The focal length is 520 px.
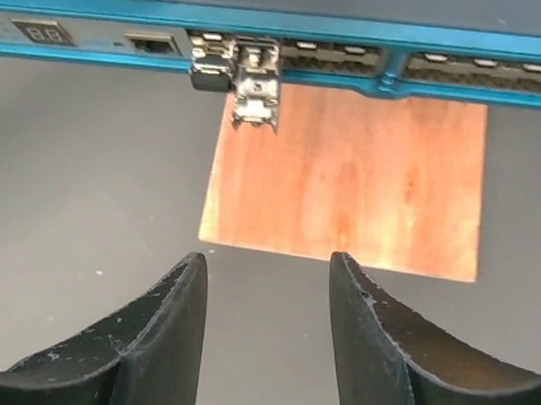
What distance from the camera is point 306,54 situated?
0.155m

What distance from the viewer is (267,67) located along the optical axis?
151 millimetres

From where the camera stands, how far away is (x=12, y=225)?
1.429 feet

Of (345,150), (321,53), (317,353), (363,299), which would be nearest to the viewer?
(363,299)

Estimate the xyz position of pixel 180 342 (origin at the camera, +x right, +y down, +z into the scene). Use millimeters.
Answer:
(-17, 27, 99)

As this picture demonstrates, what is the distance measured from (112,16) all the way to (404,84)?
92 mm

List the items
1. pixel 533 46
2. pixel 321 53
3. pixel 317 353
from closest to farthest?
pixel 533 46 < pixel 321 53 < pixel 317 353

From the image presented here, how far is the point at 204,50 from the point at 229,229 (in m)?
0.272

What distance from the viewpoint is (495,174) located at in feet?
1.400

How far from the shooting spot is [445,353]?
84mm

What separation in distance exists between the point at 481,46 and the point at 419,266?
29.9cm

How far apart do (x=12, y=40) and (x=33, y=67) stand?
0.325 metres

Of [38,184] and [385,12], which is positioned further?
[38,184]

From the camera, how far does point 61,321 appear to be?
0.416 metres

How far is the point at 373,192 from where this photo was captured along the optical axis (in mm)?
421

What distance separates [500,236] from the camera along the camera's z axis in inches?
16.37

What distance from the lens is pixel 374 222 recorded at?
416 millimetres

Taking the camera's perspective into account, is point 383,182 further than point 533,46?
Yes

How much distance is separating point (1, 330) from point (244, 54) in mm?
368

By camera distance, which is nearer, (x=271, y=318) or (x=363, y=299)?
(x=363, y=299)

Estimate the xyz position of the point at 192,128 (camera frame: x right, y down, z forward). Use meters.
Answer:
(-0.067, -0.065, 0.448)

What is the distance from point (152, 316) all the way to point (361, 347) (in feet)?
0.130

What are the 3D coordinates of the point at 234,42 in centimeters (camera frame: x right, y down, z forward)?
(-1.0, -4.5, 14.6)
